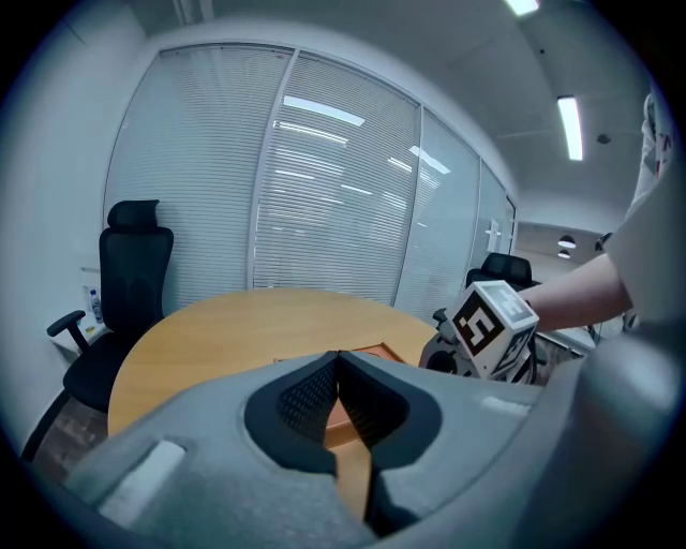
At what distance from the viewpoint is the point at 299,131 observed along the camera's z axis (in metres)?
0.79

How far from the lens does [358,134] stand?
923mm

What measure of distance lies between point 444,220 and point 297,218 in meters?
1.37

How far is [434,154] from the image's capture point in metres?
1.20

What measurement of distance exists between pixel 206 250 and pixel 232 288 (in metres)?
0.28

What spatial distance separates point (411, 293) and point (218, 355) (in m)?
1.46

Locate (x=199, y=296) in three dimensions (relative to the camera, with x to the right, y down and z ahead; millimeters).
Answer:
(-889, 152, 816)

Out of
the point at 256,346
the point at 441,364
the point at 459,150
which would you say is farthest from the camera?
the point at 459,150

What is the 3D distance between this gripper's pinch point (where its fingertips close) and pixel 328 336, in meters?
0.41

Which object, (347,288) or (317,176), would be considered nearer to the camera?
(317,176)

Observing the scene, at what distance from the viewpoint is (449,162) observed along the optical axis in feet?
4.21

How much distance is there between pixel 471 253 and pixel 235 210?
241.7cm

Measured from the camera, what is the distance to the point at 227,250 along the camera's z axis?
0.83 metres

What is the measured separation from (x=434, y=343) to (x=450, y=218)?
169.4cm

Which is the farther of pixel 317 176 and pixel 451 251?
pixel 451 251

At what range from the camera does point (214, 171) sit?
2.257ft

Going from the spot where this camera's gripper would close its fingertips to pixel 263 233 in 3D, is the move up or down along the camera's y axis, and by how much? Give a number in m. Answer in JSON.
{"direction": "up", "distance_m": 0.281}

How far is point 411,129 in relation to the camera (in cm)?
105.2

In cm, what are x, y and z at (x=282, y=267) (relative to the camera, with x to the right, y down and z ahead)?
(-36.7, -2.9, 96.0)

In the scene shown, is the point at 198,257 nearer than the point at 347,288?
Yes

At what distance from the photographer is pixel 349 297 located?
88.4cm

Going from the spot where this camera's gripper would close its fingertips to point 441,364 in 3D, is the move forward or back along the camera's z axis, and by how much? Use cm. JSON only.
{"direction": "forward", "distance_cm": 10.0}

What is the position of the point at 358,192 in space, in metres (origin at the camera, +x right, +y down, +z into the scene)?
(0.111, -0.542, 1.028)

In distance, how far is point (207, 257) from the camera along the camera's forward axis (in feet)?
2.60

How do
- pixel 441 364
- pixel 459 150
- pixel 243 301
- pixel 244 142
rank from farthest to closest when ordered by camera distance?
pixel 459 150 → pixel 244 142 → pixel 243 301 → pixel 441 364

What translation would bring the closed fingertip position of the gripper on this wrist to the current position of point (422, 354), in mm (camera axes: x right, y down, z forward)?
(121, 78, 117)

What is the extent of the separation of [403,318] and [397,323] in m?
0.07
